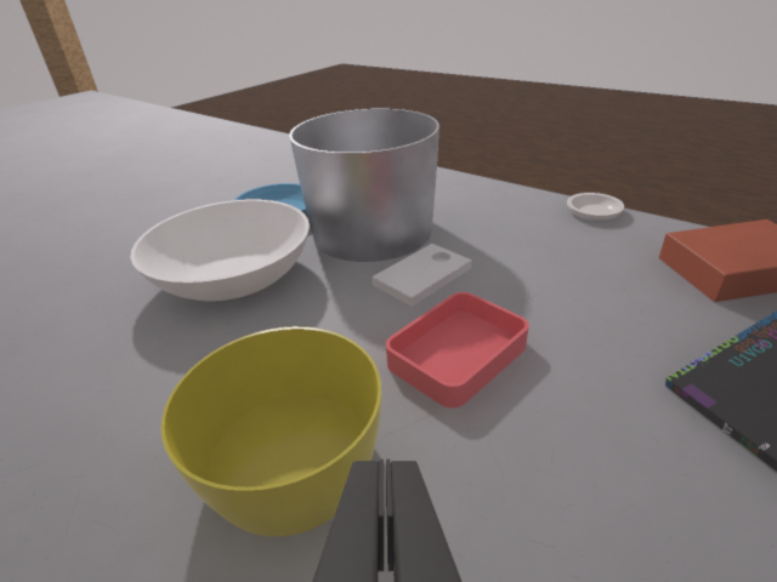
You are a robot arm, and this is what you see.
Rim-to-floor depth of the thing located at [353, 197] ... 98 mm
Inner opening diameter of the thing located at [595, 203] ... 47 mm
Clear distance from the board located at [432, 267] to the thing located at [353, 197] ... 12 mm
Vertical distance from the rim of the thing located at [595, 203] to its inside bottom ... 9 mm
